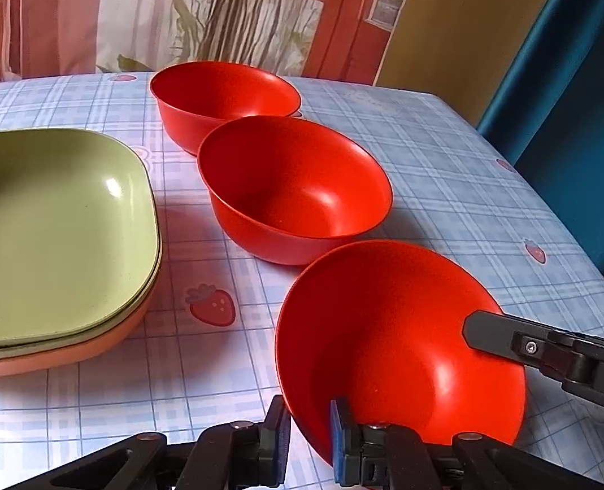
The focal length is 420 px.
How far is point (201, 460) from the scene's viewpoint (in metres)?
0.08

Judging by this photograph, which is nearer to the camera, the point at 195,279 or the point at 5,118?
the point at 195,279

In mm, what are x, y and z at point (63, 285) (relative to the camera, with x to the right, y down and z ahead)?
(-119, 17, 187)

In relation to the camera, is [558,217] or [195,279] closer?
[195,279]

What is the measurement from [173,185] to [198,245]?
62 mm

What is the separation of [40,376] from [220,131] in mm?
175

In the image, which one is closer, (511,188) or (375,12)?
(511,188)

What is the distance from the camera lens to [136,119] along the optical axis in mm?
344

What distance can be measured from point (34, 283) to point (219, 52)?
44.7 centimetres

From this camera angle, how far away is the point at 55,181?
0.740ft

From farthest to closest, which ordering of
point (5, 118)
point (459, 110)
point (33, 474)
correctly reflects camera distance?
1. point (459, 110)
2. point (5, 118)
3. point (33, 474)

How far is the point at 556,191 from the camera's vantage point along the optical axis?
0.46 m

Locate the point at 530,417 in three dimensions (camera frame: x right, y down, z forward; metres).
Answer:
(0.145, 0.104, 0.222)

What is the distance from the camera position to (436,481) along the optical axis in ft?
0.22

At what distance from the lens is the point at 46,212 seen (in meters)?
0.21

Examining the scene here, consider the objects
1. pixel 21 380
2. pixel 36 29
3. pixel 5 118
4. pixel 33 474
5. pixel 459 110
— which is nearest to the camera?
pixel 33 474

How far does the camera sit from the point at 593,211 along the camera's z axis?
1.334 feet

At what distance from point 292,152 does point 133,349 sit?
171mm

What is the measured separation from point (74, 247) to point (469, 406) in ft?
0.71

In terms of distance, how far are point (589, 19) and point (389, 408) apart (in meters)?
0.68

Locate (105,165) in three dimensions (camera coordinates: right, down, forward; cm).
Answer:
(-11.7, -5.1, 23.3)

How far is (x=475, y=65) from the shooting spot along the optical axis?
62.8 cm

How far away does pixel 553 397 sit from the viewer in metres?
0.24
